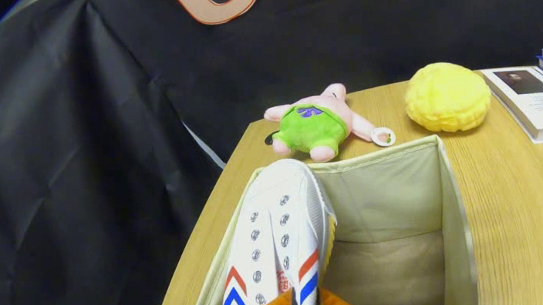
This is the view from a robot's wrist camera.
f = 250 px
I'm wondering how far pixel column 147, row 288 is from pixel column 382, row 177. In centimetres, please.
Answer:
86.0
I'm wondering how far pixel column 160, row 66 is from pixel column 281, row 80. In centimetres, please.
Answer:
48.3
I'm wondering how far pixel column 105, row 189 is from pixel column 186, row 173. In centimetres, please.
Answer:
35.2
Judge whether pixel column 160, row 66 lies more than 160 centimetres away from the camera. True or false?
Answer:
False.
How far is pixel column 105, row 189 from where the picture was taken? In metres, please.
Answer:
0.680
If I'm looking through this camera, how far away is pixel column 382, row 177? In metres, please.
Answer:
0.224
